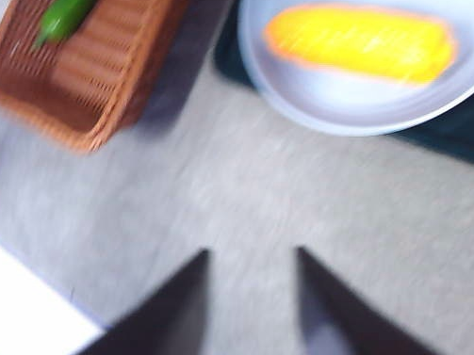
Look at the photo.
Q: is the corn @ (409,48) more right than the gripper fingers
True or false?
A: True
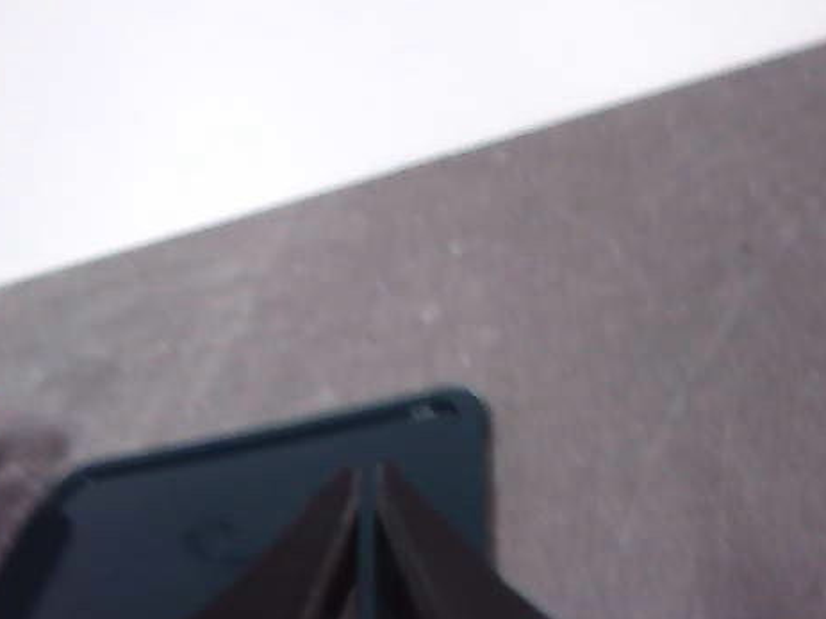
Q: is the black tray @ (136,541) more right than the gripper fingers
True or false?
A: False
